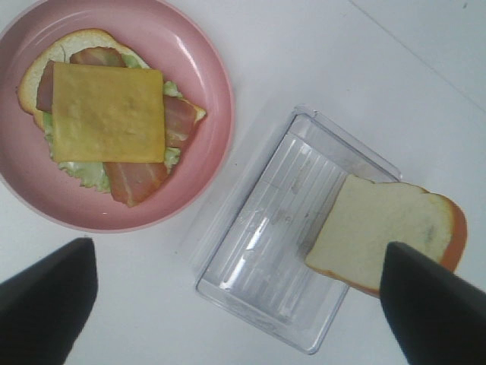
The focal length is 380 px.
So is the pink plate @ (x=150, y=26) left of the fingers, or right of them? left
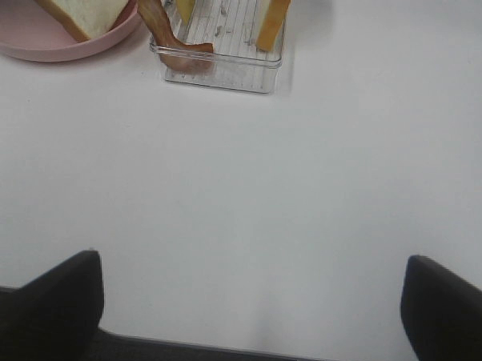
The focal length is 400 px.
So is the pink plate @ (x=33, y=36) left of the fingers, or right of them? left
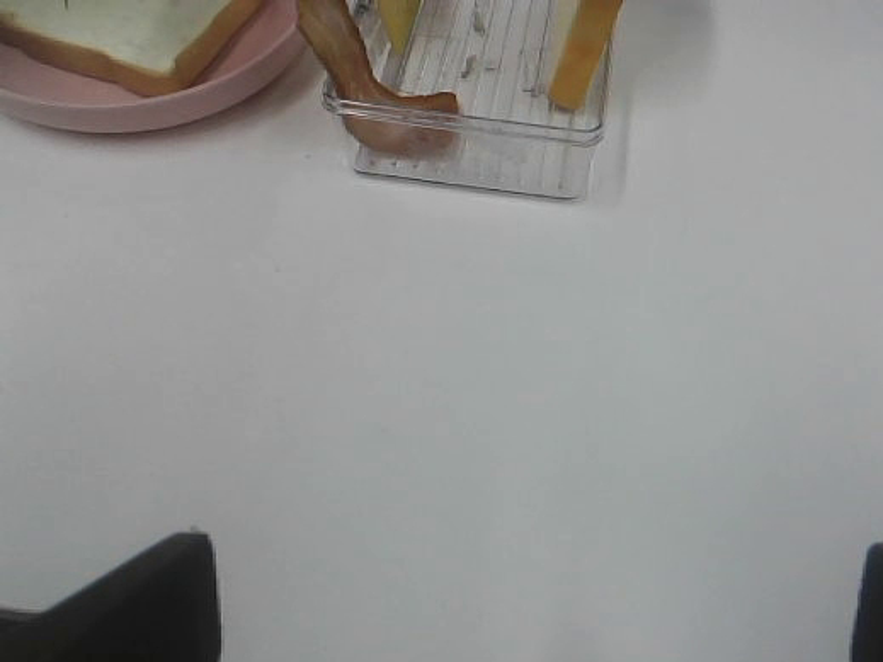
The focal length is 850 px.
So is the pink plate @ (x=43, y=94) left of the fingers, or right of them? left
